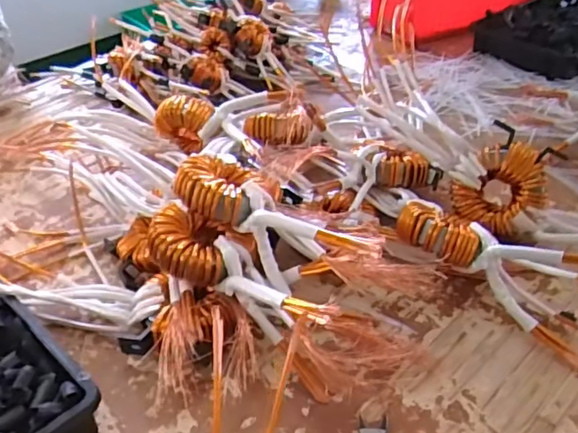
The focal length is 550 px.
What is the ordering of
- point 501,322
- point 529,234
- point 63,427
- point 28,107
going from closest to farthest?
point 63,427 < point 501,322 < point 529,234 < point 28,107

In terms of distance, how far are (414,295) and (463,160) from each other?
0.187 m

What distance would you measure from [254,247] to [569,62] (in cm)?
74.4

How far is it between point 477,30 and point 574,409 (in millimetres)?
869

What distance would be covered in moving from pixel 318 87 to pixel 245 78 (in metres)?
0.143

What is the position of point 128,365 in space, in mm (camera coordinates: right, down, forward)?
(-176, 164, 606)

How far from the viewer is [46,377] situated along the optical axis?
53.1 cm

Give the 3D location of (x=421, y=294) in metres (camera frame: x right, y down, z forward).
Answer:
(0.157, 0.093, 0.645)

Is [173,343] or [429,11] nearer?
[173,343]

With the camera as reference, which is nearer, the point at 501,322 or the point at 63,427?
the point at 63,427

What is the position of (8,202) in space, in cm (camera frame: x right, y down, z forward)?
(-43.2, -2.1, 86.7)

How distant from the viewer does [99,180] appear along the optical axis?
781 millimetres

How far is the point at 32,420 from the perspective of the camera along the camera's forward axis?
0.491m

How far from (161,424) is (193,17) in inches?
33.61

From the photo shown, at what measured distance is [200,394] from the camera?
0.566m

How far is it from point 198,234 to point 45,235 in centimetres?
28.6

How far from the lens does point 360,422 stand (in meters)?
0.523

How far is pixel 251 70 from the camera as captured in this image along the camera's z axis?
1084 millimetres

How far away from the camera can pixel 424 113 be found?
0.750 m

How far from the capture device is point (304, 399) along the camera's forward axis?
1.805ft

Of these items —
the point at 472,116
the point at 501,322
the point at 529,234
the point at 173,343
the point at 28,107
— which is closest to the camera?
the point at 173,343

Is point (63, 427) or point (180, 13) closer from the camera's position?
point (63, 427)

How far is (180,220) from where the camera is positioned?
617mm
